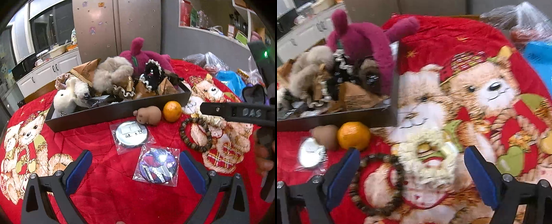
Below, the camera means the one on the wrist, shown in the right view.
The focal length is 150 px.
Which is nearer to the camera, would you say: the spot at pixel (335, 96) or the spot at pixel (423, 11)?
Answer:
the spot at pixel (335, 96)
Compare the cream scrunchie at pixel (428, 162) with the spot at pixel (493, 44): which one is closer to the camera?
Answer:
the cream scrunchie at pixel (428, 162)
What is the distance between the spot at pixel (410, 124) and the cream scrunchie at pixel (428, 162), measured point to point?
Answer:
~5.4 cm
Which is closer to the camera if you compare the spot at pixel (418, 118) and the spot at pixel (441, 15)?
Answer:
the spot at pixel (418, 118)
How much distance separates the camera from the spot at pixel (410, 124)?
Answer:
~18.7 cm
distance from camera to the spot at pixel (362, 89)?
Answer:
~17.1 cm
How much is the distance from the spot at pixel (423, 11) to the spot at pixel (493, 44)?
Answer:
~89.0 cm
Determine the distance from the spot at pixel (441, 15) to the spot at pixel (418, 118).
Answer:
~106.0 cm
